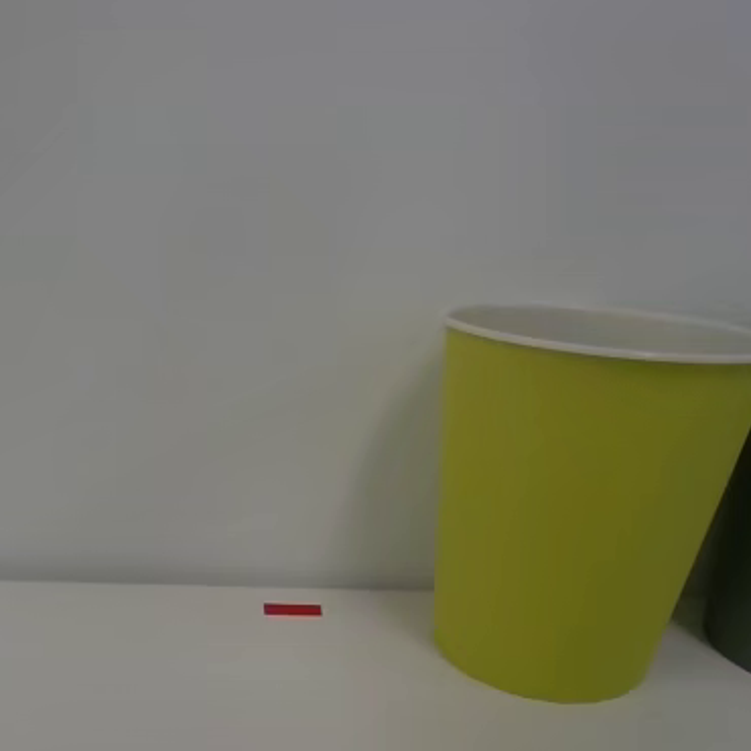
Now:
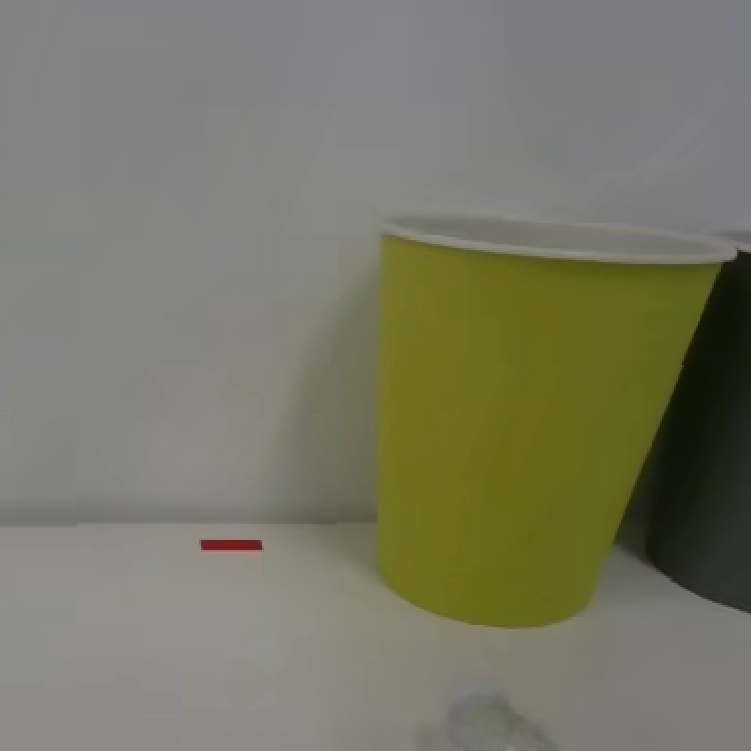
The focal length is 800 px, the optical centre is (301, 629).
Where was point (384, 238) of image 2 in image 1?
[449, 331]
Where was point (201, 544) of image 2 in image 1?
[263, 608]
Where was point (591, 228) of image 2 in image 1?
[651, 320]
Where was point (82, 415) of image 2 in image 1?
[157, 484]
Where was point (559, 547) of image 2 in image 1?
[614, 627]
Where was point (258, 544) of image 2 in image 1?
[318, 610]
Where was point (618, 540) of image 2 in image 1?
[675, 620]
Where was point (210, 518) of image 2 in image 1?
[273, 584]
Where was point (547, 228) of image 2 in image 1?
[607, 319]
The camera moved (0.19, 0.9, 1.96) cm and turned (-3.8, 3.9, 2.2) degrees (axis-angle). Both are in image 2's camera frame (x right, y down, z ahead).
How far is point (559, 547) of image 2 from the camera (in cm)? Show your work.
Match in image 1: (614, 627)
Lens distortion: small
Without the rotation = (614, 627) rotated by (3.8, -3.9, -2.2) degrees = (552, 564)
Parallax in y = 564 - 547 = 17 px
Pixels from centre = 564 - 629 = -65 px
Depth = (focal length · move down - pixels from centre · move ahead) / parallax = (800 · 0.9 - (-65) · 1.96) / 17 = (720 - (-127.4)) / 17 = 847.4 / 17 = 49.8 cm
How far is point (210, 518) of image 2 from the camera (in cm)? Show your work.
Match in image 1: (273, 584)
Lens distortion: small
Without the rotation = (273, 584) rotated by (3.8, -3.9, -2.2) degrees = (215, 532)
Parallax in y = 532 - 518 = 14 px
Pixels from centre = 532 - 629 = -97 px
Depth = (focal length · move down - pixels from centre · move ahead) / parallax = (800 · 0.9 - (-97) · 1.96) / 14 = (720 - (-190.12)) / 14 = 910.12 / 14 = 65.0 cm
